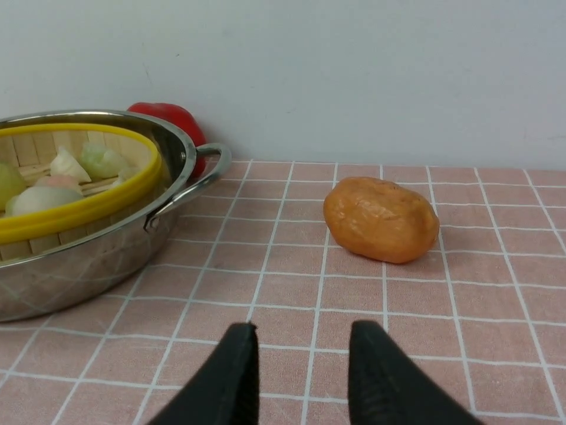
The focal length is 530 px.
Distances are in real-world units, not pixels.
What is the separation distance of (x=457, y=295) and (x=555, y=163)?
0.243 m

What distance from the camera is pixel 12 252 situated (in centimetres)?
31.4

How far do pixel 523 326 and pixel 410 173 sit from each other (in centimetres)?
22.1

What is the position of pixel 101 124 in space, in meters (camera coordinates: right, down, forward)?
(-0.159, -0.076, 0.465)

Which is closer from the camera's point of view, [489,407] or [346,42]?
[489,407]

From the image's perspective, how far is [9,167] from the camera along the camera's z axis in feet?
1.331

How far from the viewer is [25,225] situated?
311mm

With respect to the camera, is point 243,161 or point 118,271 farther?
point 243,161

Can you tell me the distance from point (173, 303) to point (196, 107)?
245 millimetres

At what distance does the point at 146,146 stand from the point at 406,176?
0.248 m

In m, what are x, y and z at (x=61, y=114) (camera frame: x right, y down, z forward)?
(-0.194, -0.086, 0.467)

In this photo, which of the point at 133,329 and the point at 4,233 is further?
the point at 133,329

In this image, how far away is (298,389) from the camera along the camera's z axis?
29.5 centimetres

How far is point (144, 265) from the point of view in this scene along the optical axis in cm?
40.0

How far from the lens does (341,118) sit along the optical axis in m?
0.527

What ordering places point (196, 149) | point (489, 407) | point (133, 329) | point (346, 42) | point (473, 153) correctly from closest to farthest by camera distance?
point (489, 407), point (133, 329), point (196, 149), point (346, 42), point (473, 153)

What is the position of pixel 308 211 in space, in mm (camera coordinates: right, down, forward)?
(22, -1, 467)

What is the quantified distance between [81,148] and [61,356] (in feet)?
0.666

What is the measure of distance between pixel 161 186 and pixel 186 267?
0.063m

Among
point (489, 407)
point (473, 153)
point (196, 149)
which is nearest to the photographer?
point (489, 407)

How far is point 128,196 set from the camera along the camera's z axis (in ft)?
1.149

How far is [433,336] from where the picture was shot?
329 millimetres

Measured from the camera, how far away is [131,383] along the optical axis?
0.301 metres
